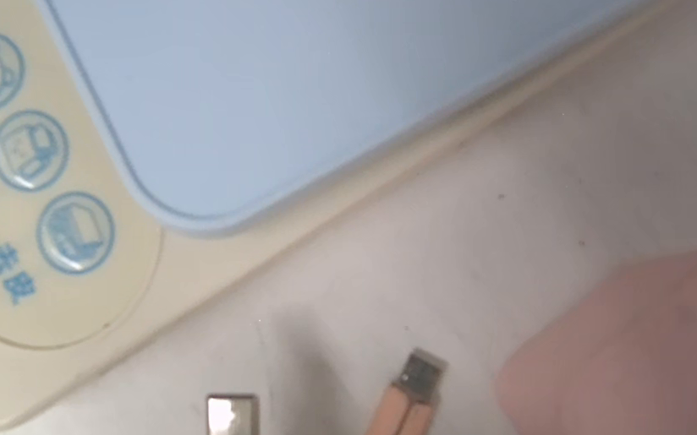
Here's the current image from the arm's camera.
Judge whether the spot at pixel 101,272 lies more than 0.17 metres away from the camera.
no
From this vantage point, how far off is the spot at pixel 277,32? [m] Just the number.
0.086
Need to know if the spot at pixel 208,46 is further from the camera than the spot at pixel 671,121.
no
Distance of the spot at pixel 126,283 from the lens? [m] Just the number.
0.091
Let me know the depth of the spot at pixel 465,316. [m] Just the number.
0.116
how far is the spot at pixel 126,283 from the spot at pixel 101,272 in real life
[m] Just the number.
0.005
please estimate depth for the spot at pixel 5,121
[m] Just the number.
0.093
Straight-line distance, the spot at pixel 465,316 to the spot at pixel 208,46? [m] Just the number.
0.067
